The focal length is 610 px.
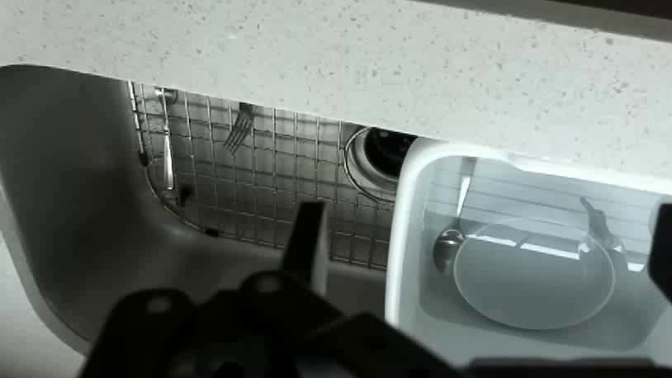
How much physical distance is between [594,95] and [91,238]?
613 mm

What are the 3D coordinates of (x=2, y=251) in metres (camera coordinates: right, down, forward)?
(-0.331, 0.061, 0.630)

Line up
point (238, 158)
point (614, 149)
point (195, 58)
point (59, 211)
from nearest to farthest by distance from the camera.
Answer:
1. point (614, 149)
2. point (195, 58)
3. point (59, 211)
4. point (238, 158)

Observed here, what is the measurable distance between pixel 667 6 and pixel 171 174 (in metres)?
0.607

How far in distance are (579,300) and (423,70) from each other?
0.425 metres

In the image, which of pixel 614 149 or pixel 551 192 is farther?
pixel 551 192

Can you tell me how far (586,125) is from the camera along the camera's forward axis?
15.14 inches

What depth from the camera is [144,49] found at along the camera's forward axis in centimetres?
43.3

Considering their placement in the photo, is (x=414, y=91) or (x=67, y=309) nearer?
(x=414, y=91)

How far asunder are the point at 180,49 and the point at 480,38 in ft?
0.678

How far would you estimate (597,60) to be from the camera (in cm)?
35.6

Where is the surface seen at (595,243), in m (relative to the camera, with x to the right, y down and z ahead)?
(0.284, 0.060, 0.649)

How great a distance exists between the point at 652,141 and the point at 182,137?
1.863 feet

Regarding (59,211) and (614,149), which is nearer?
(614,149)

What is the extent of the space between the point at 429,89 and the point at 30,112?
407 mm

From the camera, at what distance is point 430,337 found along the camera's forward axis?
0.710m

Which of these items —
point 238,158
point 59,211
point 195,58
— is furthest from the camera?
point 238,158

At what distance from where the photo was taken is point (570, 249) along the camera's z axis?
66.1 cm

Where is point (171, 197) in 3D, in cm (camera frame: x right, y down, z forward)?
(-22.3, 1.1, 84.1)

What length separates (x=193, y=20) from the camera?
0.408 meters

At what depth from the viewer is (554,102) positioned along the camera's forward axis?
380mm

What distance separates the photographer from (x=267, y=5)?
1.275 ft

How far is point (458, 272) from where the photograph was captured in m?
0.707
